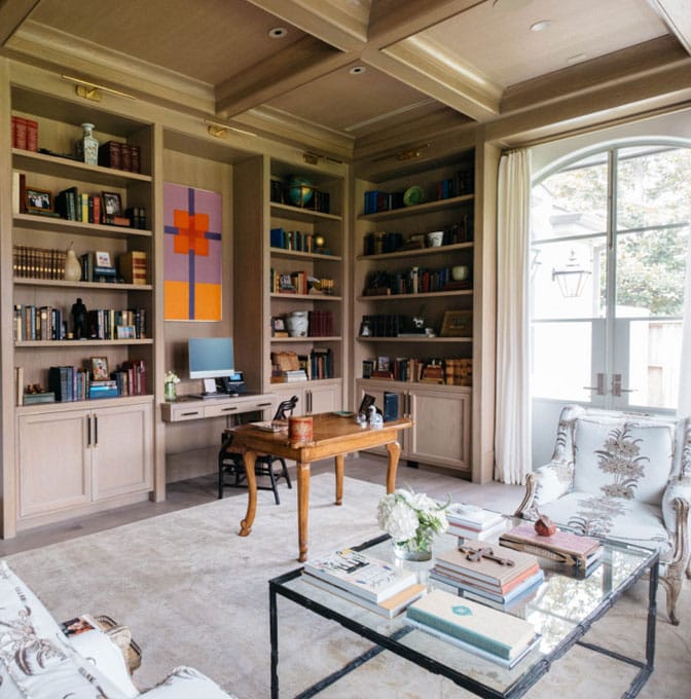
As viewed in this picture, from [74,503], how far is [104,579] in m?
1.18

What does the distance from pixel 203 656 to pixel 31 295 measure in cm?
299

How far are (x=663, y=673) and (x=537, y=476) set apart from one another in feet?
3.46

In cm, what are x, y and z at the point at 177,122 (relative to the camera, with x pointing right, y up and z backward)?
(-133, 179, -446)

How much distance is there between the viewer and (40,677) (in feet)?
2.60

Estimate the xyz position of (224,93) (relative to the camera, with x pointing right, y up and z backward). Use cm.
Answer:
(-94, 200, -441)

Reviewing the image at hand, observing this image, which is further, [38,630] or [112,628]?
[112,628]

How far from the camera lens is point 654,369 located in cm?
435

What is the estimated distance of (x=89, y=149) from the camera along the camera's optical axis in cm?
412

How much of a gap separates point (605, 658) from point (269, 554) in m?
1.82

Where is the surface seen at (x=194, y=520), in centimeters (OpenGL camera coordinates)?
(-105, -119, -392)

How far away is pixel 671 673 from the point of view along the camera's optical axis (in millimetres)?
2193

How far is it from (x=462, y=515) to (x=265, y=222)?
3.53 metres

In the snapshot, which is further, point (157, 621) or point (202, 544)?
point (202, 544)

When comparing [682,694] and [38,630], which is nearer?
[38,630]

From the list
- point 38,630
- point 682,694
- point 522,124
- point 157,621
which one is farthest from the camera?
point 522,124

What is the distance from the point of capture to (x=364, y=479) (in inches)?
201

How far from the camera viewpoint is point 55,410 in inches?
152

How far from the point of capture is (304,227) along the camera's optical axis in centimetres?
613

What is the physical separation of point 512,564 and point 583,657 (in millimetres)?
699

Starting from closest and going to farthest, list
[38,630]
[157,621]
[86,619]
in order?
[38,630] → [86,619] → [157,621]

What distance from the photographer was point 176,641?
2400 mm

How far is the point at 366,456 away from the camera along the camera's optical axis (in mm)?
6031
